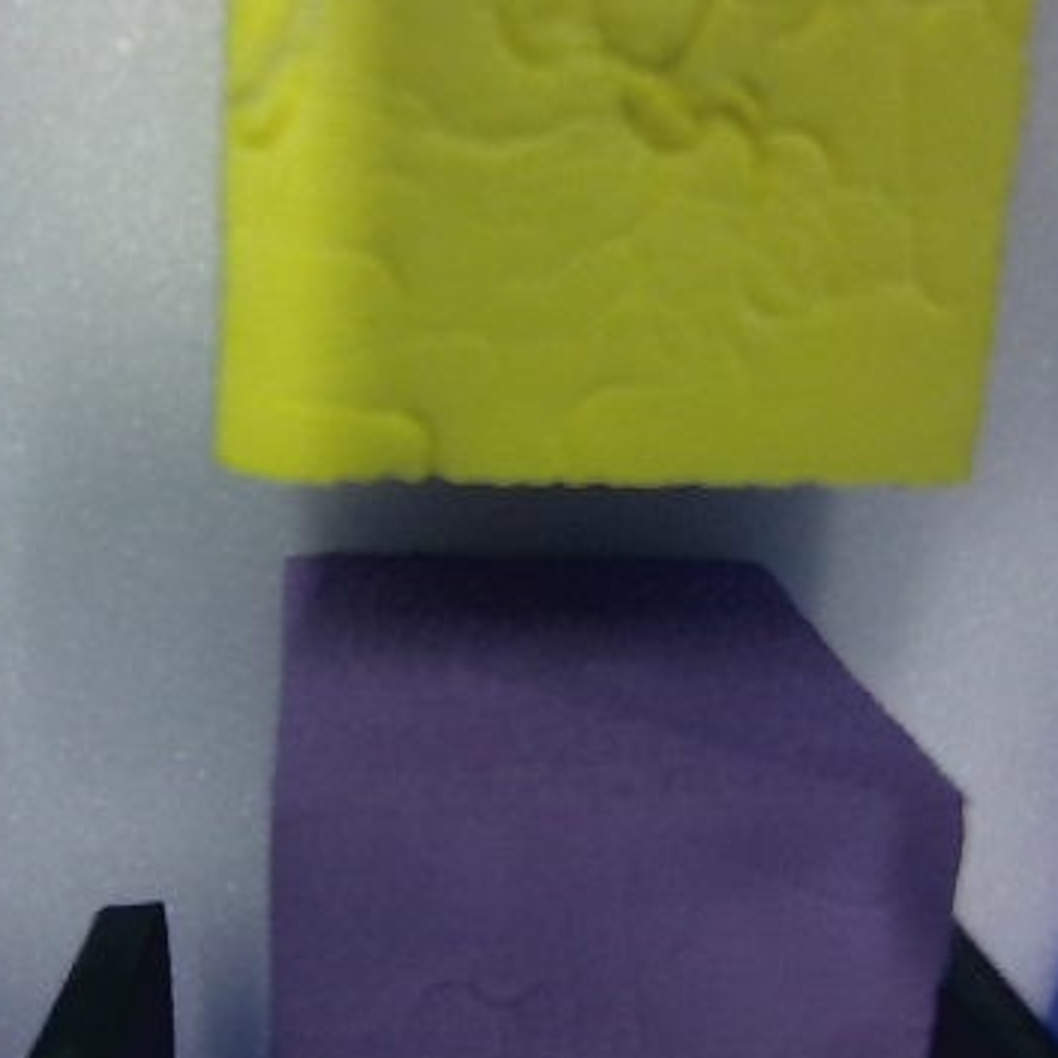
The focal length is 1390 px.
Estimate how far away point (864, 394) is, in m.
0.105
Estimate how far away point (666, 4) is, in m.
0.097
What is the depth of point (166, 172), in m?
0.156
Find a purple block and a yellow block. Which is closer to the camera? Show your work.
Purple block: at (612, 876), depth ~ 12.1 cm
Yellow block: at (630, 34), depth ~ 9.7 cm
Comparison: 9.7 < 12.1
Closer to the camera: yellow block
